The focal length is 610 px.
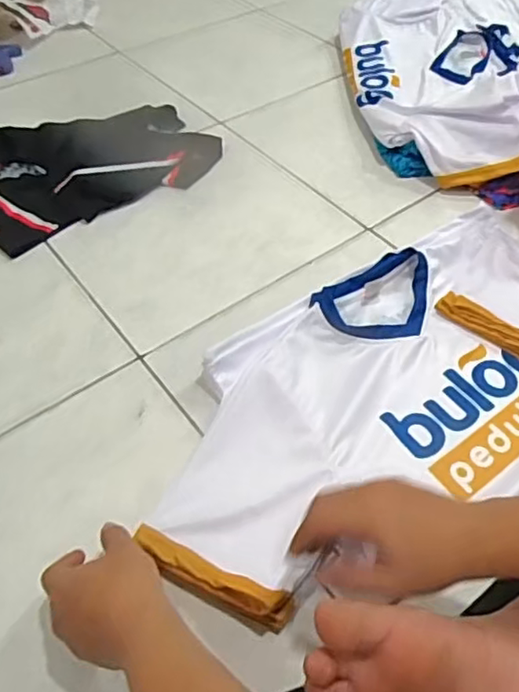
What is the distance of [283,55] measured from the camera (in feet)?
4.40

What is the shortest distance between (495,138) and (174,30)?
95.2cm

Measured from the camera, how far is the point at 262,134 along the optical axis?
43.53 inches

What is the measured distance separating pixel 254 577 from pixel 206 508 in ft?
0.27

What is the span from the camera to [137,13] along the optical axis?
153.1 cm

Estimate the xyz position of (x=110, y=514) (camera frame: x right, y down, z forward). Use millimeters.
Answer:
(-147, 164, 633)

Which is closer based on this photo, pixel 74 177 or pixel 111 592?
pixel 111 592

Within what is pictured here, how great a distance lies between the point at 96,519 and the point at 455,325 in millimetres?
482

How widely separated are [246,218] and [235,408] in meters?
0.37

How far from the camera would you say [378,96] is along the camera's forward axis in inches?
43.57

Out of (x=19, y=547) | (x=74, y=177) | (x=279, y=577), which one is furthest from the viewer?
(x=74, y=177)

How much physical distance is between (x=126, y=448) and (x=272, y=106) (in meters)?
0.81

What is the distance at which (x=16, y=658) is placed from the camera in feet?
1.88

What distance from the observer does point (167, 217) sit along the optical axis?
95.2 cm

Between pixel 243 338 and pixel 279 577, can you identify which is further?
pixel 243 338

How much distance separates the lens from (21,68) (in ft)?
4.41

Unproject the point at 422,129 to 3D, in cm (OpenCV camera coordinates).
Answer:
(27.3, -36.2, 97.7)

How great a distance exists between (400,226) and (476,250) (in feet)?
0.45

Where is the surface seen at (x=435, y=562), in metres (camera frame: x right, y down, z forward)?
(0.128, 0.155, 0.453)

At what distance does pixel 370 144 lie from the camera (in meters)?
1.08

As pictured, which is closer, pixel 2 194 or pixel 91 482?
pixel 91 482

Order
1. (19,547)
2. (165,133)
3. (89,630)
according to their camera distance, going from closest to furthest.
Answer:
1. (89,630)
2. (19,547)
3. (165,133)

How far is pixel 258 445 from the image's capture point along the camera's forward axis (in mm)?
650
